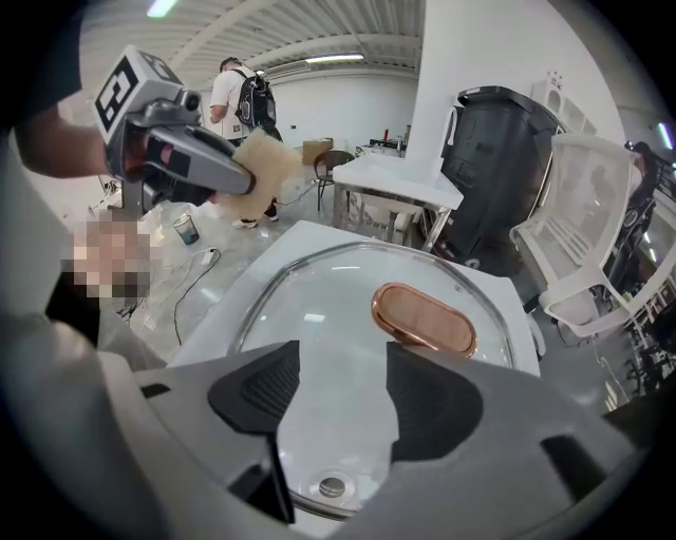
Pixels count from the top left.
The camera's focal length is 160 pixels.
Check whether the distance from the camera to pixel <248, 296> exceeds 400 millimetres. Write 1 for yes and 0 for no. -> 0
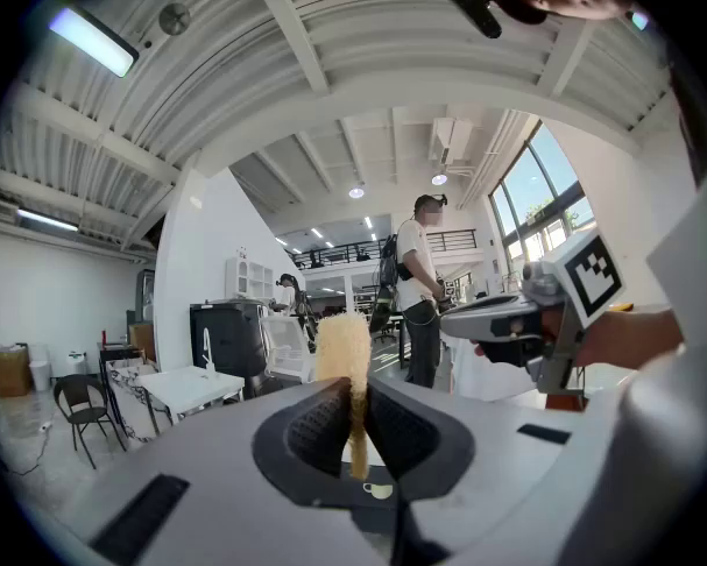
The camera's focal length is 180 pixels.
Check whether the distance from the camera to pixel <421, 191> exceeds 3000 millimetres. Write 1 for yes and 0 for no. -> 1
